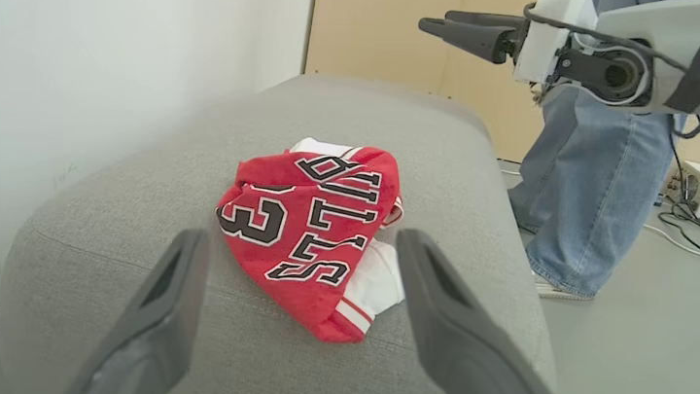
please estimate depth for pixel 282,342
approximately 0.38 m

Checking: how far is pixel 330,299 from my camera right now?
approximately 0.34 m

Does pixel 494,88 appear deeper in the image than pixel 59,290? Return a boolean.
true

